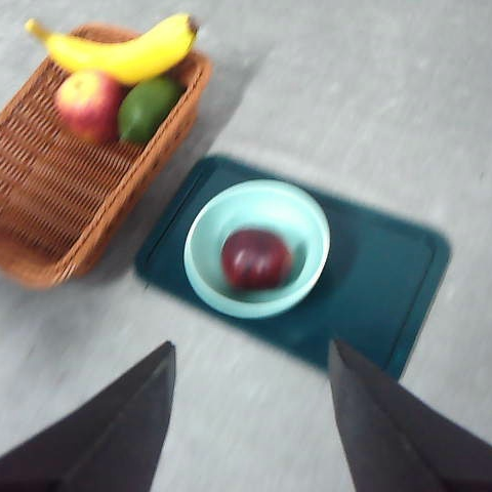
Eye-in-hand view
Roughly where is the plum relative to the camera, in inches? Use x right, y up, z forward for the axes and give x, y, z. (0.2, -0.5, 14.8)
